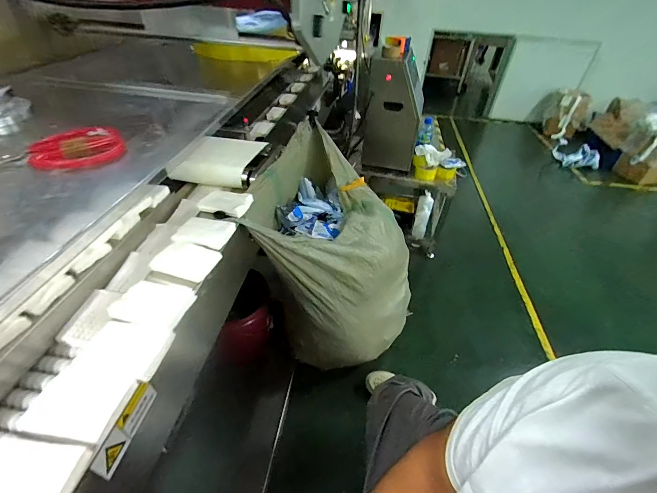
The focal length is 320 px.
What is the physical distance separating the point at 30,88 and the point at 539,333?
2047mm

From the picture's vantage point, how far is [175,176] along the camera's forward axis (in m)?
0.812

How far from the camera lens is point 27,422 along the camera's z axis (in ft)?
1.221

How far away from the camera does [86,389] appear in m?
0.397

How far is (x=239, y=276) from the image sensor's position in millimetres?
1287

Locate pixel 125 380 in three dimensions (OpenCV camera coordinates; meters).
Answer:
(-0.257, 0.169, 0.404)

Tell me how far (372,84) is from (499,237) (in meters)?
1.298

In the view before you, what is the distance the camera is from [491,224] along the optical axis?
2180mm

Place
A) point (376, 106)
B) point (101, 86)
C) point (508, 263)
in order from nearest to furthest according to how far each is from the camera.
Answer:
1. point (101, 86)
2. point (376, 106)
3. point (508, 263)

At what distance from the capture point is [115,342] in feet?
1.470

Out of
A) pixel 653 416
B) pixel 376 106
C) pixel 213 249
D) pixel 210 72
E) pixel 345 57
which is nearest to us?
pixel 653 416

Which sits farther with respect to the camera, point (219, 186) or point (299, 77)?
point (299, 77)

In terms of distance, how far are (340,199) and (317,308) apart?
1.329ft

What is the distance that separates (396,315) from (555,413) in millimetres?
1034

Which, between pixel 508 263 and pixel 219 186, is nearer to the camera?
pixel 219 186

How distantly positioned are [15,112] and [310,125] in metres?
0.869

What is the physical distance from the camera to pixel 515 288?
1822 mm

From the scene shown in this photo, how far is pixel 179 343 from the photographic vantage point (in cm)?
117.8

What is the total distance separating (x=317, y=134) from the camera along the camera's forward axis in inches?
48.91

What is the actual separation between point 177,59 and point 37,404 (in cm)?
79.0

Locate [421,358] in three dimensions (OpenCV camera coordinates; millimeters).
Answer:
(367, 443, 1258)

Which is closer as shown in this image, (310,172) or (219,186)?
(219,186)

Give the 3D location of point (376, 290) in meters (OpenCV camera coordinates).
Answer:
(0.154, 0.140, 1.023)
